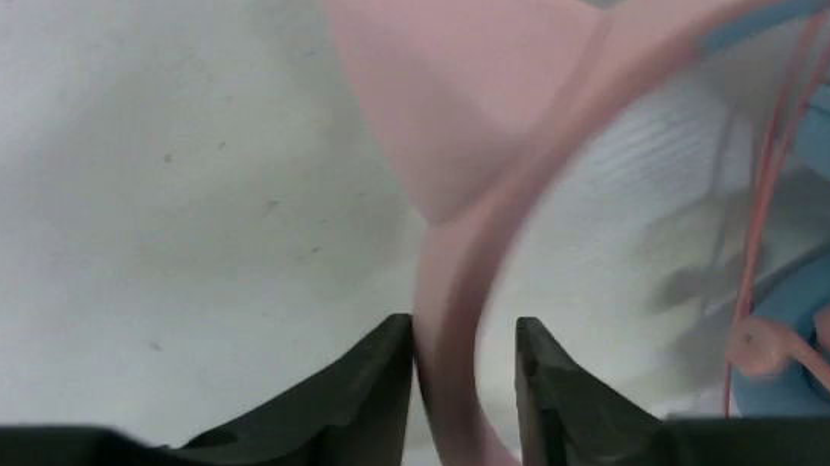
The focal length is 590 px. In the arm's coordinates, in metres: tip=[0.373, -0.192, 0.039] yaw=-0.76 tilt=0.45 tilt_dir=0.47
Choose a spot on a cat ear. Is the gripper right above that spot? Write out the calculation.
Cat ear: pixel (456, 52)
Going straight down, the gripper lands at: (459, 321)
Offset right in the picture ≈ 0.000 m
Offset up in the picture ≈ 0.065 m
Picture right, in the arm's axes = (cos(yaw), sin(yaw)) = (cos(-0.76), sin(-0.76)) = (0.725, -0.689)
Picture up, in the arm's axes = (-sin(yaw), cos(yaw)) = (0.689, 0.725)
Move = offset right × picture right + offset up × picture up = 0.000 × (0.725, -0.689) + 0.065 × (0.689, 0.725) = (0.045, 0.047) m
New position = tip + move = (0.373, -0.192) + (0.045, 0.047) = (0.418, -0.145) m
Length of the move = √(0.045² + 0.047²) = 0.065 m
Lined up (within 0.02 m)? 0.065 ≥ 0.02, so no
